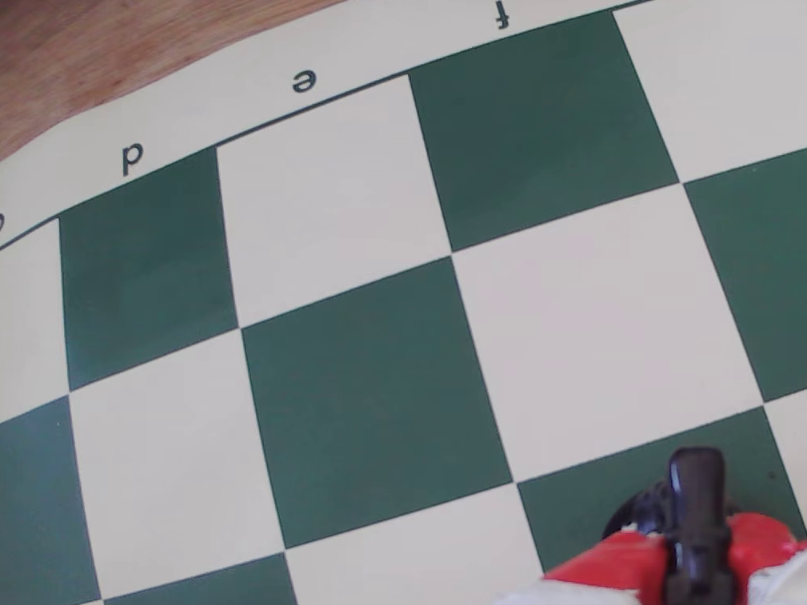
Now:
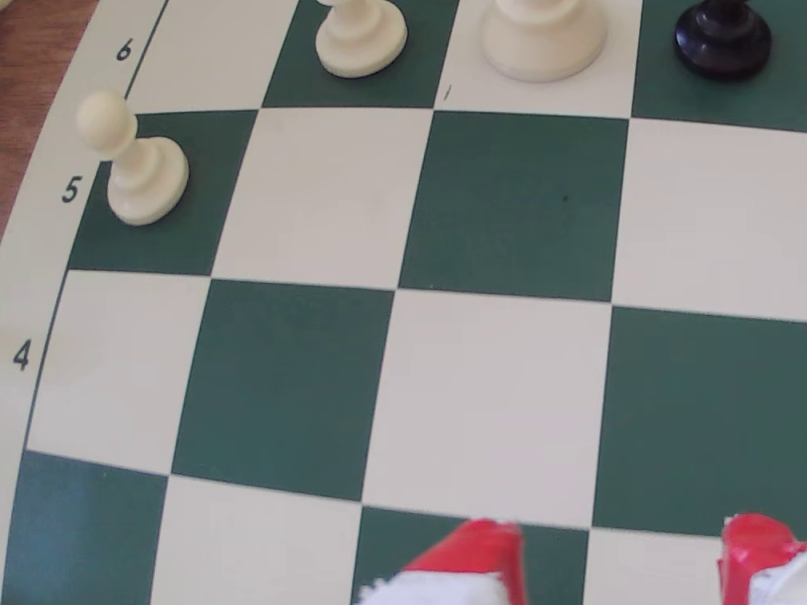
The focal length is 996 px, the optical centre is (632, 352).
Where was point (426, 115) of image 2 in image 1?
out of view
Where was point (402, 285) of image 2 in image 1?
out of view
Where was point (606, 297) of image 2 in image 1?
out of view
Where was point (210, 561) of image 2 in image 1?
out of view
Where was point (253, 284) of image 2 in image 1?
out of view
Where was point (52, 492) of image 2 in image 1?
out of view
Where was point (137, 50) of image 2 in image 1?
out of view
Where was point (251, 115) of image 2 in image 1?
out of view
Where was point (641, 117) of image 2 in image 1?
out of view
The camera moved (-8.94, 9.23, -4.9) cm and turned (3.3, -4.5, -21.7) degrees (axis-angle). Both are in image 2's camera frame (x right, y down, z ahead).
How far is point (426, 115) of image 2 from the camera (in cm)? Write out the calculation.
Match in image 1: out of view, so can't triangulate
Estimated depth ≈ 17.7 cm
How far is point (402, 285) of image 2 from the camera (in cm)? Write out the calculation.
Match in image 1: out of view, so can't triangulate
Estimated depth ≈ 16.5 cm
